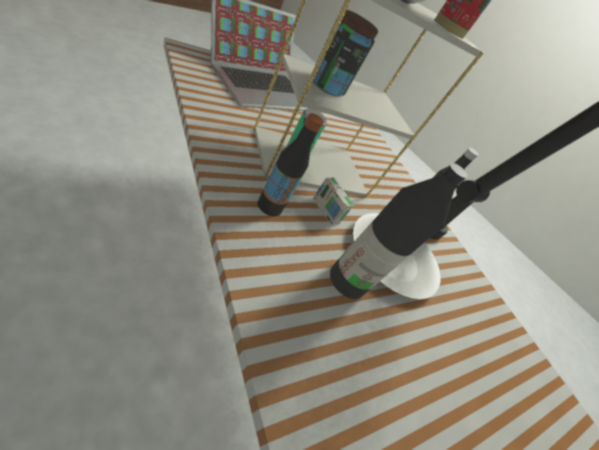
Operator: Given the box at (332, 201) and point (230, 48), return the one farther from the camera.
(A) point (230, 48) (B) the box at (332, 201)
Robot: A
Operator: Given the bottle at (289, 169) and the laptop at (252, 52), return the one farther from the camera.
(A) the laptop (B) the bottle
Robot: A
Operator: Given point (331, 422) and point (239, 81), return the one farther from the camera.
(A) point (239, 81) (B) point (331, 422)
Robot: A
Operator: Given point (167, 102) and point (404, 7), return the one farther from the camera.
(A) point (404, 7) (B) point (167, 102)
Robot: B
Operator: Given point (72, 56) and point (324, 75), return the one farther from the camera.
(A) point (72, 56) (B) point (324, 75)
Robot: A
Operator: distance from the laptop at (252, 52) to the box at (332, 201)?
(A) 35 cm (B) 66 cm (C) 122 cm (D) 19 cm
Robot: B
